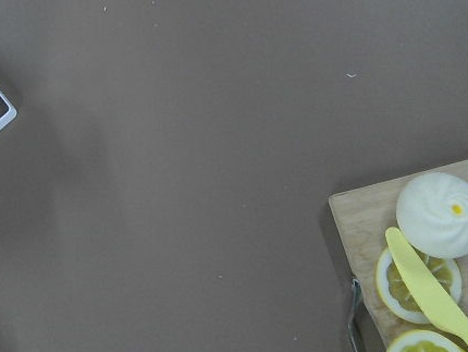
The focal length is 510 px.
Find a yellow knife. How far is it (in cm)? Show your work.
Pixel: (430, 295)
Edge pixels: (425, 315), (449, 296)
Size in the image = √((449 - 425)² + (315 - 296)²) = 31 px
Physical size ≈ 2.1 cm
Depth = focal length · physical size / size in the image = 510 · 2.1 / 31 = 34.5 cm
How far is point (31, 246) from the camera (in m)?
0.427
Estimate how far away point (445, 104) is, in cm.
41.5
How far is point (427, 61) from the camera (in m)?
0.427
